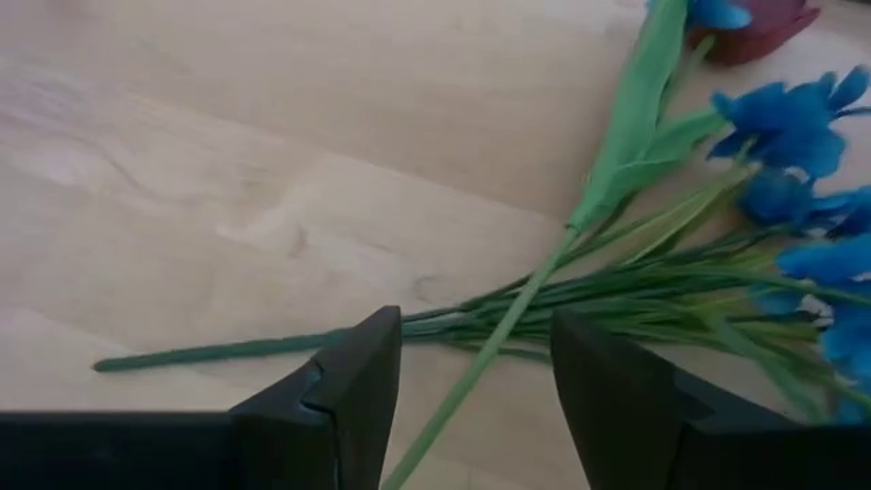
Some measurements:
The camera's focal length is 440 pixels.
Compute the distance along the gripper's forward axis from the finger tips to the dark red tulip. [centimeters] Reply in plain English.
Only counting the approach direction, the dark red tulip is forward of the fingertip plane by 10.5 cm.
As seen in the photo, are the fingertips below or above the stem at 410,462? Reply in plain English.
In the photo, the fingertips are above the stem at 410,462.
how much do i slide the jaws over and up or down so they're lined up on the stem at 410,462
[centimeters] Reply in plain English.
Depth aside, aligning with the stem at 410,462 needs a move of 2.0 cm to the left and 5.8 cm down.
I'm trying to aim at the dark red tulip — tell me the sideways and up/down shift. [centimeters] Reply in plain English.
Pointing the fingers straight at the dark red tulip calls for a shift of 12.8 cm to the right and 7.5 cm up.
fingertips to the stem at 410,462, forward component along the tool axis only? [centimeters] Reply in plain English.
The stem at 410,462 lies ahead of the gripper tips, along the gripper axis, by 1.2 cm.
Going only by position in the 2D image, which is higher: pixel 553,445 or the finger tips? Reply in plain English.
In the 2D image, the finger tips appear higher than pixel 553,445.
